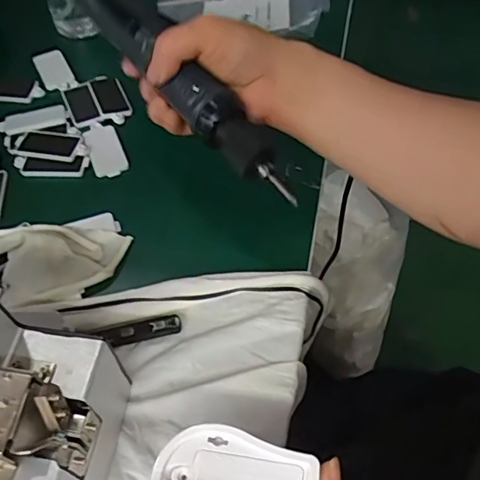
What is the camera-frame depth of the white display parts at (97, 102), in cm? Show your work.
Edge pixels: (70, 116), (126, 95)
Real size across the line of sight ≈ 6.3 cm
Size in the image = √((126 − 70)² + (116 − 95)²) = 60 px
Focal length ≈ 500 px
Distance from the camera = focal length × real size ÷ size in the image = 500 × 6.3 ÷ 60 = 52.5 cm
